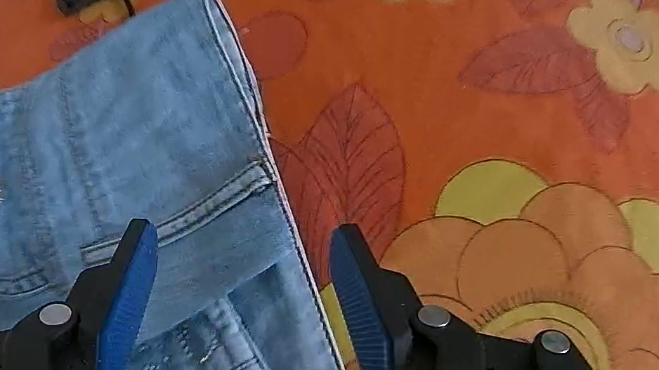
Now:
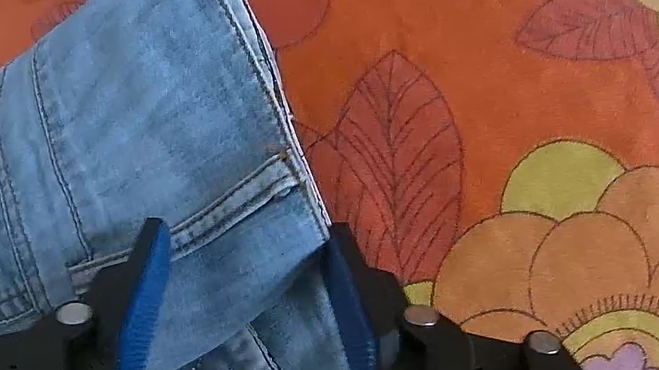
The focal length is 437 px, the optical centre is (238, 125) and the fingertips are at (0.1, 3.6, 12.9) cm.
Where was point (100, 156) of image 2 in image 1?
[115, 159]
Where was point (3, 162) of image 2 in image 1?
[30, 161]
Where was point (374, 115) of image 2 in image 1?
[335, 135]
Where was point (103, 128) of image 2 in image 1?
[118, 136]
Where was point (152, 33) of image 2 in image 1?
[161, 63]
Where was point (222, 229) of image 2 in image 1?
[212, 216]
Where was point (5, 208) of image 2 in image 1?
[29, 200]
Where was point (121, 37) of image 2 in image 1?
[136, 65]
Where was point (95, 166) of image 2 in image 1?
[109, 167]
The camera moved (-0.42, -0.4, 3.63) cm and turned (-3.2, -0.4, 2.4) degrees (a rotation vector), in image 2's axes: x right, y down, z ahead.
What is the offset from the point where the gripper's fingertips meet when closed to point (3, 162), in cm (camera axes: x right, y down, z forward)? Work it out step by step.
Same point in image 1: (30, 161)
Lens distortion: too large to triangulate
Depth ≈ 15.0 cm
Right of the camera ≈ -9.0 cm
Down from the camera ≈ 1.4 cm
From the fingertips = (right, down, depth) - fingertips = (-9.0, 1.4, 15.0) - (0.1, 3.6, 12.9) = (-9.1, -2.2, 2.1) cm
Between the fingers? no
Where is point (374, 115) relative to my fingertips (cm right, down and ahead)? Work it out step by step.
Same point in image 1: (335, 135)
Lens distortion: small
With the camera's turn undone = (335, 135) rotated by (3.2, 0.4, -2.4) degrees = (338, 106)
Parallax in x = 338 - 374 = -36 px
Pixels from centre = 338 - 238 = 100 px
Depth = (focal length · move right - pixels from centre · move ahead) / parallax = (437 · (-0.42) - 100 · 3.63) / (-36) = (-183.54 - 363) / (-36) = -546.54 / (-36) = 15.2 cm
Right of the camera ≈ 4.9 cm
Down from the camera ≈ -0.4 cm
From the fingertips = (right, down, depth) - fingertips = (4.9, -0.4, 15.2) - (0.1, 3.6, 12.9) = (4.8, -4.0, 2.3) cm
Between the fingers? no
